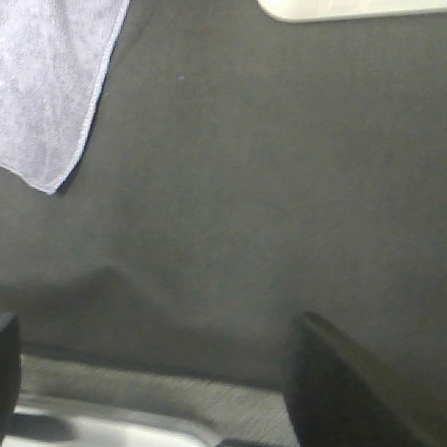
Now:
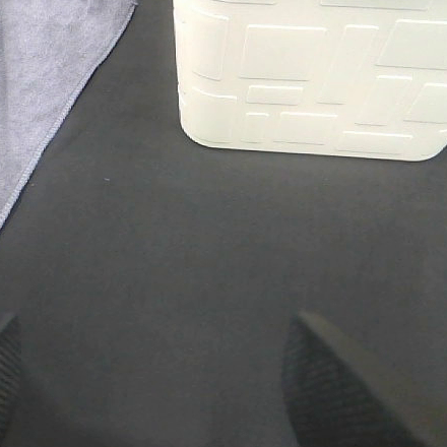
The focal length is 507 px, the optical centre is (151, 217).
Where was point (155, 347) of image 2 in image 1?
[249, 251]
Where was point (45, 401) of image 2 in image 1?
[152, 307]
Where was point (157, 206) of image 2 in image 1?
[238, 101]
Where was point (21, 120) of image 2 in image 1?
[83, 20]
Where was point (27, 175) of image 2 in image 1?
[100, 84]
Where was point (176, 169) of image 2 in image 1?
[254, 54]
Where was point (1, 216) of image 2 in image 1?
[82, 133]
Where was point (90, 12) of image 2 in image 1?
out of view
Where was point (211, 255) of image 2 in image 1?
[300, 150]
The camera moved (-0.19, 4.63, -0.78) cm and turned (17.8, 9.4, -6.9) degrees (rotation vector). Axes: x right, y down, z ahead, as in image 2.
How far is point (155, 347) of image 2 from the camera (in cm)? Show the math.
In image 1: (249, 251)
Lens distortion: small
Without the rotation = (249, 251) rotated by (-17.8, -9.4, 6.9) degrees = (153, 423)
Shift in y = 423 - 347 = 76 px
Pixels from centre = 423 - 217 = 206 px
Depth = (focal length * move down - pixels from centre * move ahead) / shift = (507 * 4.63 - 206 * (-0.78)) / 76 = (2347.41 - (-160.68)) / 76 = 2508.09 / 76 = 33.0 cm
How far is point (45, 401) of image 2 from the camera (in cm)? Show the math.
In image 1: (152, 307)
Lens distortion: small
Without the rotation = (152, 307) rotated by (-17.8, -9.4, 6.9) degrees = (40, 482)
Shift in y = 482 - 401 = 81 px
Pixels from centre = 482 - 217 = 265 px
Depth = (focal length * move down - pixels from centre * move ahead) / shift = (507 * 4.63 - 265 * (-0.78)) / 81 = (2347.41 - (-206.7)) / 81 = 2554.11 / 81 = 31.5 cm
